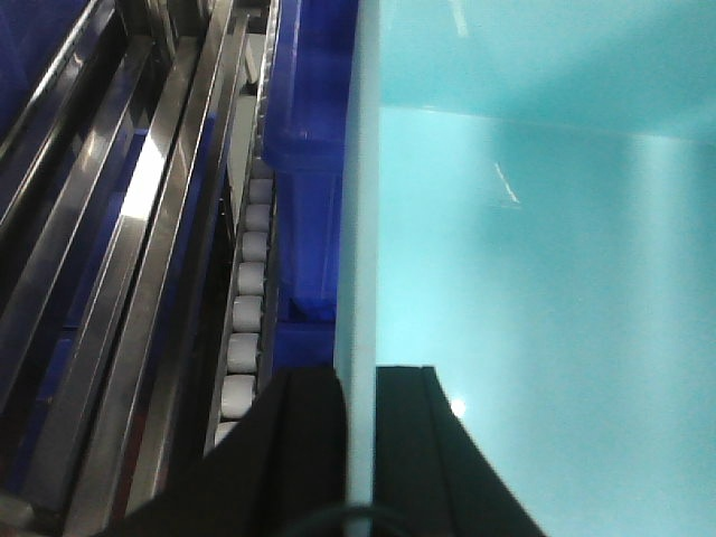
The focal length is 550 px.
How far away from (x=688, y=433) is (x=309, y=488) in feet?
0.625

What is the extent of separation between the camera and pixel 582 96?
0.736ft

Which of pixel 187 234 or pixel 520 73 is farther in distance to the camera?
pixel 187 234

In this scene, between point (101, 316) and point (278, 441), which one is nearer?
point (278, 441)

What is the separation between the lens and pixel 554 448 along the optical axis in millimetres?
205

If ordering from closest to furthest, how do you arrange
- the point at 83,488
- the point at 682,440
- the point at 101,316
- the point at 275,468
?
the point at 275,468
the point at 682,440
the point at 83,488
the point at 101,316

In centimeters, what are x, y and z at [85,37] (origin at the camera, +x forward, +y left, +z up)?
(66.3, 30.7, 24.5)

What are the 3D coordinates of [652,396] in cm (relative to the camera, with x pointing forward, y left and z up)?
(21.0, -11.7, -5.8)

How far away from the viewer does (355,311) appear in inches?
4.27

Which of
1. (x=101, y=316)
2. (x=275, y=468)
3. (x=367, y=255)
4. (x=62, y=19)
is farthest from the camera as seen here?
(x=62, y=19)

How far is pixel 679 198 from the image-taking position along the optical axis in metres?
0.234

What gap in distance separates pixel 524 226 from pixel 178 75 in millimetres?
577

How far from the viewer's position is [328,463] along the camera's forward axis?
0.270 ft

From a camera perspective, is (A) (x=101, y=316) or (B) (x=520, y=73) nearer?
(B) (x=520, y=73)

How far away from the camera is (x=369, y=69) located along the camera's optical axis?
0.136m

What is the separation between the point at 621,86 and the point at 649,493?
0.505ft

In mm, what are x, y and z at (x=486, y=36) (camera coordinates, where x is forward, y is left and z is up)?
(216, -55, 81)

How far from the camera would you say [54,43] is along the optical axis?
24.39 inches

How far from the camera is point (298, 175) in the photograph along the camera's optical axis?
30.8cm

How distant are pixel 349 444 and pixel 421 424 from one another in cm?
1.2

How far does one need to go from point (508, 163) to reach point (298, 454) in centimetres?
17.6

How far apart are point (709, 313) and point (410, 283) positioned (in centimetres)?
11.8

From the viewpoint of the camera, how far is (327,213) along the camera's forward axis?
359 millimetres
